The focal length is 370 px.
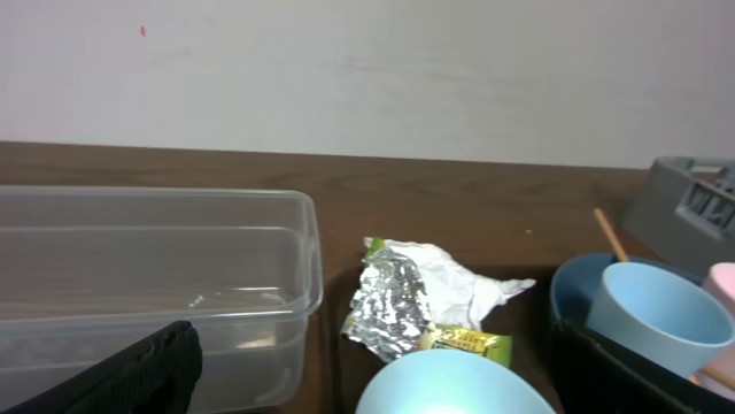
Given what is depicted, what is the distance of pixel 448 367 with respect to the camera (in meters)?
0.242

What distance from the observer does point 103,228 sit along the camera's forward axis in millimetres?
286

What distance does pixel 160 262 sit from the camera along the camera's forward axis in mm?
310

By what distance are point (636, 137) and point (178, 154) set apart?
781mm

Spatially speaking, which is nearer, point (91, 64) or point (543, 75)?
point (91, 64)

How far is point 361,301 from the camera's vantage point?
30.9cm

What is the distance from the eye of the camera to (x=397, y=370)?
0.232 m

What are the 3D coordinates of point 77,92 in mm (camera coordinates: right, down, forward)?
(-401, -157, 504)

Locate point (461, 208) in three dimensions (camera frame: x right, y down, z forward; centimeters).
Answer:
(12.2, 0.1, 50.7)

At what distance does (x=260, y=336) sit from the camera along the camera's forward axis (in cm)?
20.6

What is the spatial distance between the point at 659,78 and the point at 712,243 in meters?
0.354

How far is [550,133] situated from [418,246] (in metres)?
0.421

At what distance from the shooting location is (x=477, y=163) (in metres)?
0.643

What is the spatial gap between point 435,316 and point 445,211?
0.662 feet

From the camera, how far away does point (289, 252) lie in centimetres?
31.6

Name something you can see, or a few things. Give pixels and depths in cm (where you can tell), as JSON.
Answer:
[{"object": "tub", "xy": [149, 265], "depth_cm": 31.0}, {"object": "light blue cup", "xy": [655, 316]}, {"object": "wrapper", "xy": [401, 292], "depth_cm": 31.0}]

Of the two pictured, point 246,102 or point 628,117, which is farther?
point 628,117
